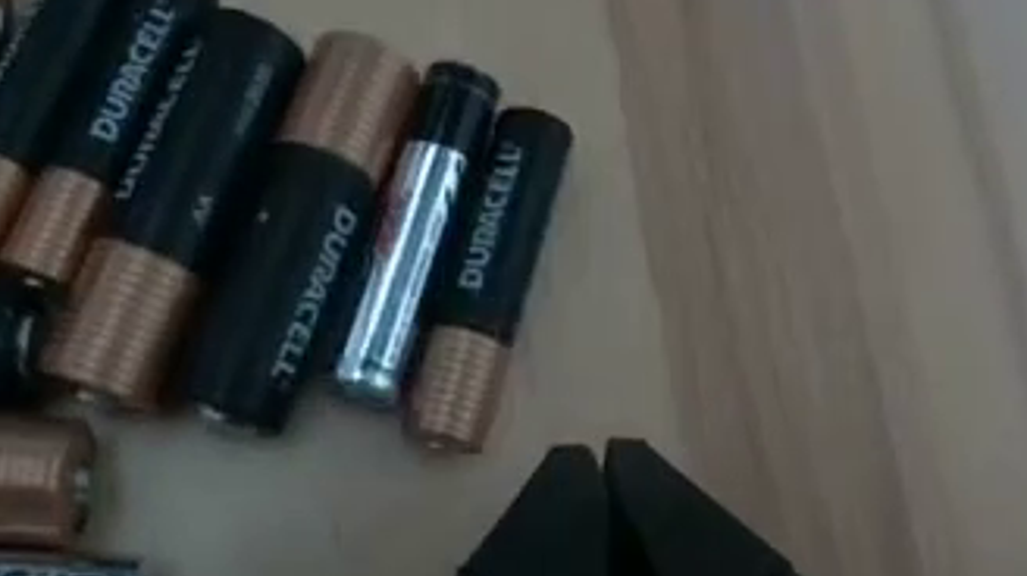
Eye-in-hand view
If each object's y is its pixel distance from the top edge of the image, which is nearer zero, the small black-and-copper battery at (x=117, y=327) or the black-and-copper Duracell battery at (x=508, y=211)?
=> the black-and-copper Duracell battery
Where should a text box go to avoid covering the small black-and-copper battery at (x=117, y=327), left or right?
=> right
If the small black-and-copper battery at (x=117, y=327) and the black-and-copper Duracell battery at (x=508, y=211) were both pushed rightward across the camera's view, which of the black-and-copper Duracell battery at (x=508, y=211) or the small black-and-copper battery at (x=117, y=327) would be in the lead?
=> the black-and-copper Duracell battery
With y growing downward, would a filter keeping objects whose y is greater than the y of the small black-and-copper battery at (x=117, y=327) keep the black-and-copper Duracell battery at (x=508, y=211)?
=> no
